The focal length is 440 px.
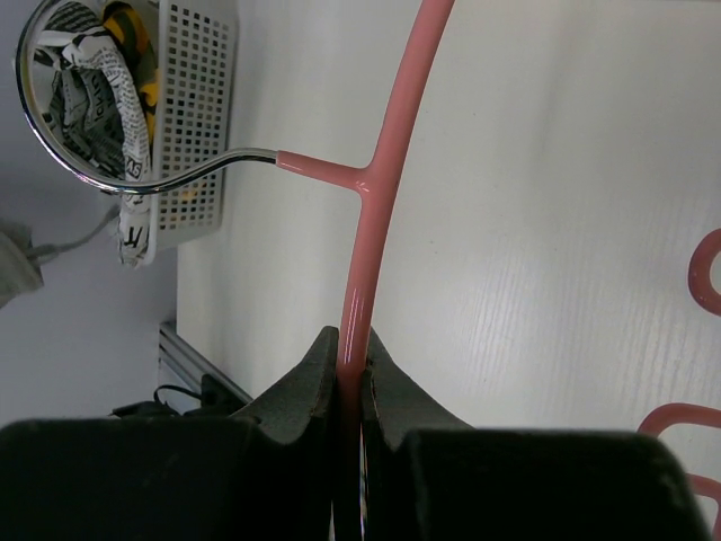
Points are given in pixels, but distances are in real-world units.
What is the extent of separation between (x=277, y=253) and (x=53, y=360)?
1.638ft

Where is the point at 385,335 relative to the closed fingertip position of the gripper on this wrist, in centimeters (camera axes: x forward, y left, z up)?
(24.0, -2.6, -3.4)

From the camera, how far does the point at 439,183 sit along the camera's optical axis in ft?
1.102

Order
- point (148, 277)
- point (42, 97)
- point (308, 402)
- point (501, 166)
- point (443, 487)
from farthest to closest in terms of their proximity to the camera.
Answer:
point (148, 277) > point (42, 97) > point (501, 166) > point (308, 402) > point (443, 487)

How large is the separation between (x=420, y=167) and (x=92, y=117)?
15.14 inches

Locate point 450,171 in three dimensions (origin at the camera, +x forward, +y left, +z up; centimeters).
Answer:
(32.8, -6.7, 7.6)

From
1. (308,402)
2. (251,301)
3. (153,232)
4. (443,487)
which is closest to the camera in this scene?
(443,487)

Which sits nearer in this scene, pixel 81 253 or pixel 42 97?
pixel 42 97

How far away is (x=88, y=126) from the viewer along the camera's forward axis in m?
0.488

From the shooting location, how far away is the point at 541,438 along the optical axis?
0.033 metres

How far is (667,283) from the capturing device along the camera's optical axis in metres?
0.232

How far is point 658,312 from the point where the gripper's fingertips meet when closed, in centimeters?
18.6

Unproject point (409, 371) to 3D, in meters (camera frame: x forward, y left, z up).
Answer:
(0.372, -0.041, -0.082)

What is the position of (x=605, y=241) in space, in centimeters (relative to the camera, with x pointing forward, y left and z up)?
(25.3, -14.1, 1.9)

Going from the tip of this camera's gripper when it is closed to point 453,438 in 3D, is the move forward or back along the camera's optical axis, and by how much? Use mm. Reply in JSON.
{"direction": "back", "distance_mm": 116}

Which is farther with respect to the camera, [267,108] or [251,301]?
[251,301]

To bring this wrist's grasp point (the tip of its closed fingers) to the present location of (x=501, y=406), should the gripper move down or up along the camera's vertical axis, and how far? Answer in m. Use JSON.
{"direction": "down", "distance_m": 0.073}

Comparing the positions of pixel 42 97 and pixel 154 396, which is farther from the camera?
pixel 154 396

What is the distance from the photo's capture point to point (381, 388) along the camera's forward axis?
0.304 ft

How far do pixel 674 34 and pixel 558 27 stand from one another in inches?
2.50

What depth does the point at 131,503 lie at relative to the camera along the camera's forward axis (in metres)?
0.030

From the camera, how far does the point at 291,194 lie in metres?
0.482

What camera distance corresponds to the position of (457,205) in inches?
12.81

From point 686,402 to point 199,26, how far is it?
1.840 feet

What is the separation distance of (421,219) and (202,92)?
33.8cm

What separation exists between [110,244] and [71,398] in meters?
0.280

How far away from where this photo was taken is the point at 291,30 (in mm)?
461
